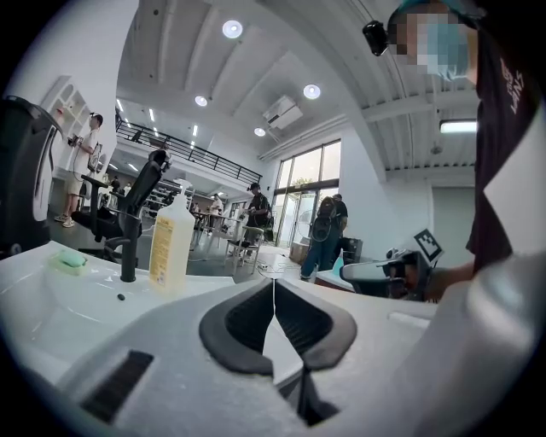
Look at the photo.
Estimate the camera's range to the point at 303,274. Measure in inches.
Roughly 84.3 inches
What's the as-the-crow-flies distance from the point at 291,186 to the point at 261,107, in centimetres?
Roughly 378.2 centimetres
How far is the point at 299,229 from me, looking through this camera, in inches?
Roughly 194.8 inches
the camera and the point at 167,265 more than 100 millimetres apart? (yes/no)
Yes
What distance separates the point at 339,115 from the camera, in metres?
Roughly 3.463 metres
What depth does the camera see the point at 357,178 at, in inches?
Roughly 126.4 inches
